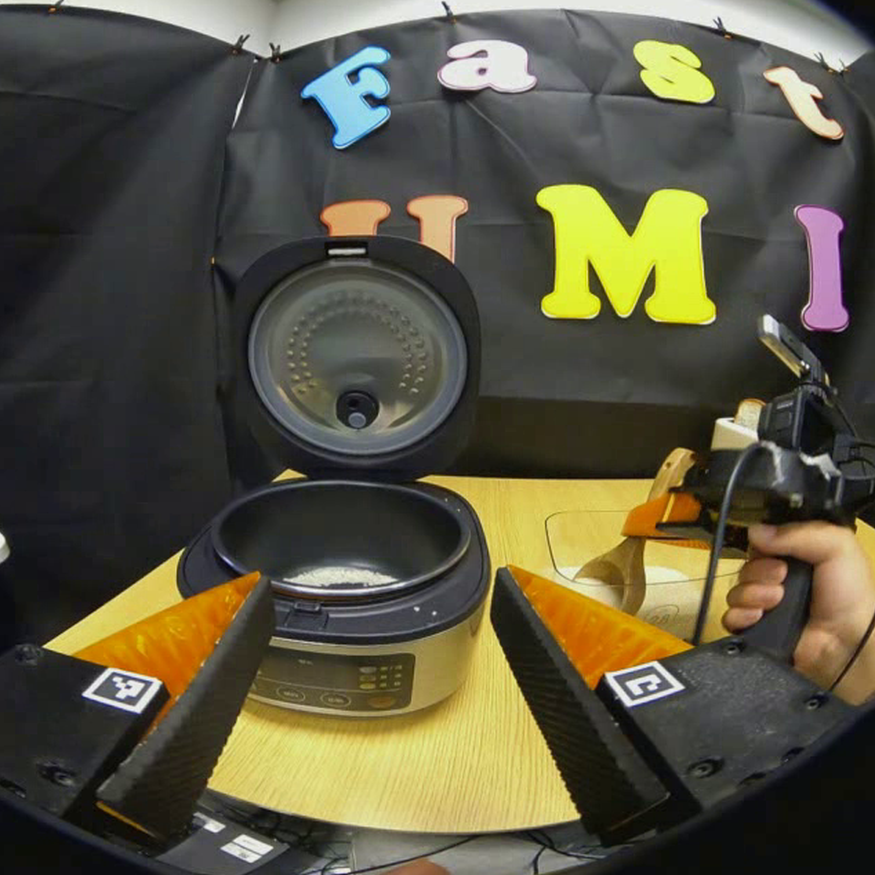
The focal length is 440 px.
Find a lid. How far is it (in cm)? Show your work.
Pixel: (356, 307)
Edge pixels: (239, 358), (478, 358)
Apparent size = 478 - 239 = 239 px
Actual size ≈ 20.5 cm
Distance = focal length × actual size / apparent size = 440 × 20.5 / 239 = 37.7 cm
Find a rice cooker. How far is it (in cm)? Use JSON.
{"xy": [351, 394], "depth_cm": 38.1}
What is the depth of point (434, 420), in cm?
38.1
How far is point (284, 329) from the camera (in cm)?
35.9
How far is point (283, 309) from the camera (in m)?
0.348
